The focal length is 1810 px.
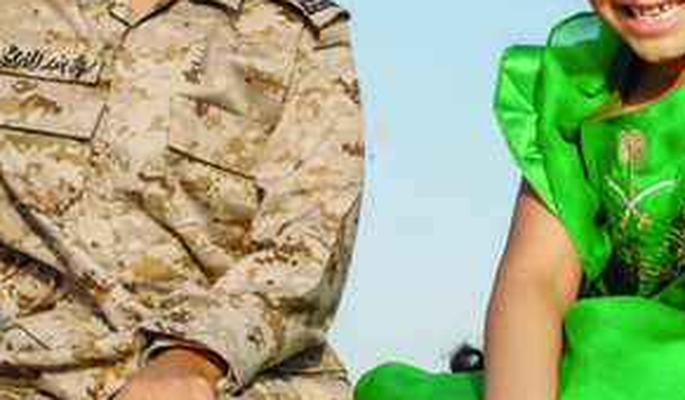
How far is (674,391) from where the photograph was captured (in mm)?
2883

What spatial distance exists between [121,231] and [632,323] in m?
0.99

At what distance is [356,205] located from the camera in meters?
3.41

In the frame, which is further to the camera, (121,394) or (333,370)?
(333,370)

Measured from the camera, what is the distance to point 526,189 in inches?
136

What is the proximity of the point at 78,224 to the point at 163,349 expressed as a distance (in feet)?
1.57

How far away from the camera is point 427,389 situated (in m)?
3.27

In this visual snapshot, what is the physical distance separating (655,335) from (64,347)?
1.08 meters

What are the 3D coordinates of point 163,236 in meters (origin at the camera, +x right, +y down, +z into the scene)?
(-0.33, 0.07, 3.42)

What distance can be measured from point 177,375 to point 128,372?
452 millimetres

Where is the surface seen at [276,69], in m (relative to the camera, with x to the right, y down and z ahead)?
(-0.13, -0.25, 3.52)

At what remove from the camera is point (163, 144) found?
344 cm

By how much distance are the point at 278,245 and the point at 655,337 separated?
0.70m

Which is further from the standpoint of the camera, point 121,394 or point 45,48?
point 45,48

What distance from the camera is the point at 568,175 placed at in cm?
337

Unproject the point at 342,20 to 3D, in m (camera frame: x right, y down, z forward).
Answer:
(0.00, -0.36, 3.63)

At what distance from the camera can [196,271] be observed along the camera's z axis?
135 inches

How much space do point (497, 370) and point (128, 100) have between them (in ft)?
3.02

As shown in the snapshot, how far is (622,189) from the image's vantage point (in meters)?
3.27

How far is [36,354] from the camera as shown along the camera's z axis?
3318 mm
